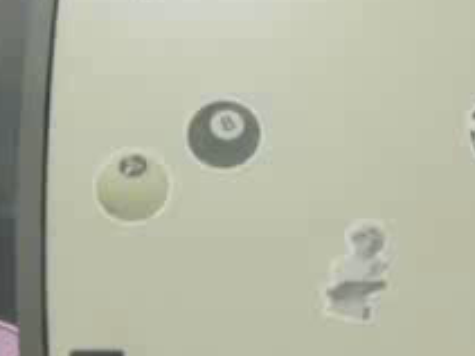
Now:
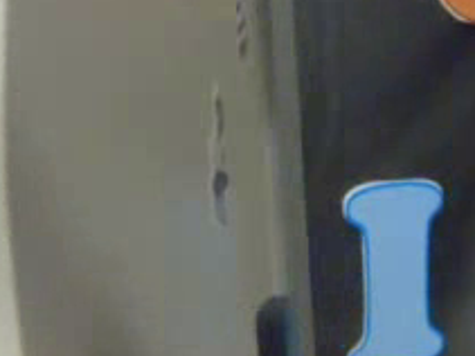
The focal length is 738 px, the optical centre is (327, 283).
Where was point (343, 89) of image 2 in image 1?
out of view
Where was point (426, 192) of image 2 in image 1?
out of view
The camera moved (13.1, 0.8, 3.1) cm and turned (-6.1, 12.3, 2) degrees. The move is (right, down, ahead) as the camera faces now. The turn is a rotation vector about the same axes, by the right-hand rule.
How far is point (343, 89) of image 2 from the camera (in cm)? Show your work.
Match in image 1: out of view, so can't triangulate
Depth ≈ 95.6 cm
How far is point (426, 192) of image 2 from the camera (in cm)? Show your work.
Match in image 1: out of view, so can't triangulate
Depth ≈ 101.0 cm
